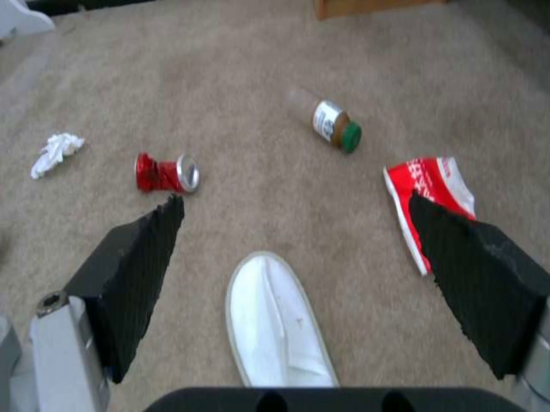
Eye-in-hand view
<question>Give the depth of the spot at <448, 166> relative to the camera.</question>
<answer>about 16.2 inches</answer>
<question>checking depth order, the spot at <164, 55> or the spot at <285, 176> nearer the camera?</question>
<answer>the spot at <285, 176></answer>
<question>Which lies at a shorter distance from the camera: the spot at <49, 78> or the spot at <152, 240>?</question>
<answer>the spot at <152, 240></answer>
<question>Compute the norm of the vector from the spot at <152, 240> to the spot at <164, 55>.</question>
<answer>about 34.4 inches</answer>
<question>Tell me if the spot at <378, 32> is beyond 15 inches from the camera. Answer yes or no.</question>
<answer>yes</answer>
<question>Give the depth of the spot at <122, 283> relative to the camera.</question>
<answer>about 3.2 inches</answer>
